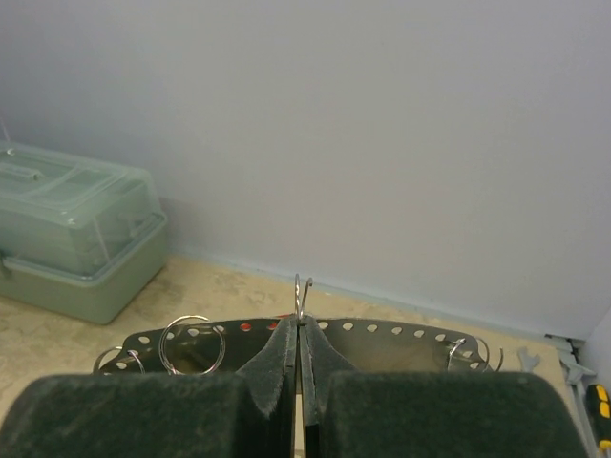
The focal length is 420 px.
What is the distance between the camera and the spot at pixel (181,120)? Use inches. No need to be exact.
Maybe 29 inches.

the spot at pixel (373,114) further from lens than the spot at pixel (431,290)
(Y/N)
N.

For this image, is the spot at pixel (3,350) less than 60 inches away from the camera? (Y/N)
Y.

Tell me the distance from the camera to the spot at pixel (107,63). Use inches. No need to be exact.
The camera is 28 inches from the spot at pixel (107,63).

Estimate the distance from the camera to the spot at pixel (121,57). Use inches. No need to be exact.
I'd say 27 inches.

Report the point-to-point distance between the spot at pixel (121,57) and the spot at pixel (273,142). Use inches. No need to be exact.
Approximately 12 inches.

